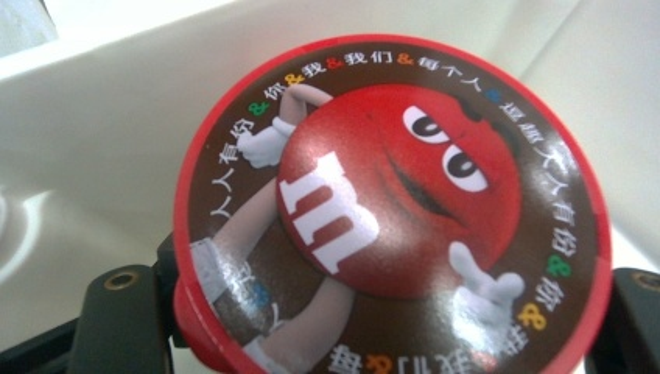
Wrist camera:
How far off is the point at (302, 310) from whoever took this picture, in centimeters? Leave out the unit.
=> 4.1
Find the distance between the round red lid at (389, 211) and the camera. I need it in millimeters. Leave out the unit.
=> 45
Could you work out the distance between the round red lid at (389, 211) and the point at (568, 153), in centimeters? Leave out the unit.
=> 2.8
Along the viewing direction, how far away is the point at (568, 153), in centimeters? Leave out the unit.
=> 4.9
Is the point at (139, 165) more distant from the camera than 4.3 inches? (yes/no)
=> No.
